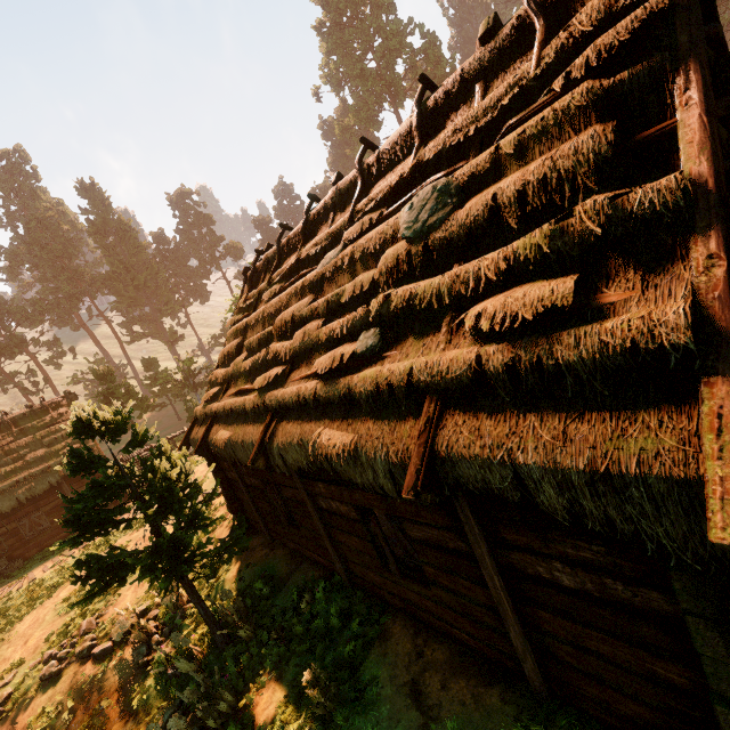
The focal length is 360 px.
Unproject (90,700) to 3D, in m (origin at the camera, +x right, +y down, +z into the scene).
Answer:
(-7.06, 8.64, 9.39)

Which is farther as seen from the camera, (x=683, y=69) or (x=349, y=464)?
(x=349, y=464)

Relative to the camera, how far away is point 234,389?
9609mm

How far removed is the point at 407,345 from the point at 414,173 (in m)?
3.12

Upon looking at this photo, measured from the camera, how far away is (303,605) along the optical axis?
25.0 ft

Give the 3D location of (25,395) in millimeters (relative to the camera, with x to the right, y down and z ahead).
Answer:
(-41487, 3696, 44625)

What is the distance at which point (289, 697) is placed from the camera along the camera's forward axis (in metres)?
6.04

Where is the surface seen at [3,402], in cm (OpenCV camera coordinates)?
(-6608, 679, 6681)

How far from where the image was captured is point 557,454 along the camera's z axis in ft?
8.39

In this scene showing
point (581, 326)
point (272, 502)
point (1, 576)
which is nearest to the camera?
point (581, 326)

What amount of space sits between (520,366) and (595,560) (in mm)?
1798

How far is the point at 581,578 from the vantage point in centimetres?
327

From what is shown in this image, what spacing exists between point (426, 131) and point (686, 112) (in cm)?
416

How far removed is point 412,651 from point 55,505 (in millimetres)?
24036

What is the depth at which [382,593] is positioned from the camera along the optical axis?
6543 millimetres

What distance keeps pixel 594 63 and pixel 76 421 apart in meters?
9.52

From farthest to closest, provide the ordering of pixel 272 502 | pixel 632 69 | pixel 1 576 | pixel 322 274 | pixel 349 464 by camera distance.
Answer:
pixel 1 576 → pixel 272 502 → pixel 322 274 → pixel 349 464 → pixel 632 69

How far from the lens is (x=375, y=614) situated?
645cm

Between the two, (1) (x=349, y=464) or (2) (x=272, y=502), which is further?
(2) (x=272, y=502)

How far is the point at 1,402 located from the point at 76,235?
34.7 m

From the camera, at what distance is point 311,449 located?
534 cm

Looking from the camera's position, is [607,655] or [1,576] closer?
[607,655]

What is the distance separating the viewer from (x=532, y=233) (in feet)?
10.8
